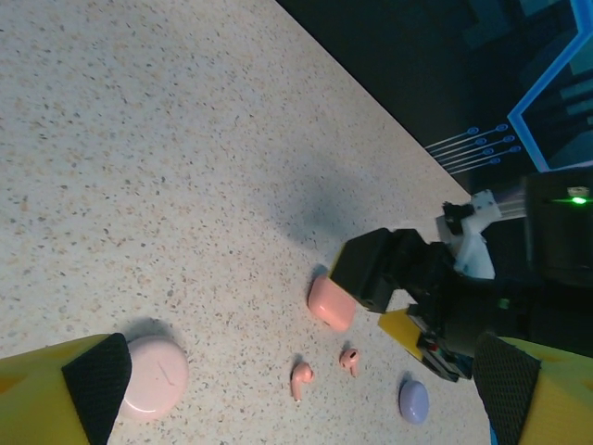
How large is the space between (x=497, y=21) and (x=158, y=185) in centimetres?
42.4

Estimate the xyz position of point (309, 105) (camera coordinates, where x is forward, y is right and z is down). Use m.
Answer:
(0.422, 0.015, -0.136)

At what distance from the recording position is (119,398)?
0.091 m

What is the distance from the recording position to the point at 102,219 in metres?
0.233

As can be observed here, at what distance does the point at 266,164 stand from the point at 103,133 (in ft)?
0.487

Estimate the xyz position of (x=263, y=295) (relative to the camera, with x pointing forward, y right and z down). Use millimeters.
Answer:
(319, -29, 65)

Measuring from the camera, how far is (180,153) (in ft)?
0.935

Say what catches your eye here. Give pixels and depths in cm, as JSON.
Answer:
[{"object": "coral case", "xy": [331, 303], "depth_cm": 35.2}, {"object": "purple case", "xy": [413, 400], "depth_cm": 42.9}, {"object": "round pink case", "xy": [153, 375], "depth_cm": 21.9}]

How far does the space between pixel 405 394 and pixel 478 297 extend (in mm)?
249

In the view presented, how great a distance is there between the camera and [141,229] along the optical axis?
0.823 ft

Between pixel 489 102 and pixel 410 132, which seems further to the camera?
pixel 410 132

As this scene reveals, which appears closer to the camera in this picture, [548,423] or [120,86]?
[548,423]

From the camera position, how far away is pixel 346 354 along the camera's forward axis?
1.227 feet

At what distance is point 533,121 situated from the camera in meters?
0.564

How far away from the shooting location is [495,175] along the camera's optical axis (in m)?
0.714

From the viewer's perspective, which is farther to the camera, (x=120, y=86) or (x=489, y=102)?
(x=489, y=102)

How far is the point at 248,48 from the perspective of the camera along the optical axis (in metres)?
0.366

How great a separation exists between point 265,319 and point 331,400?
116 mm
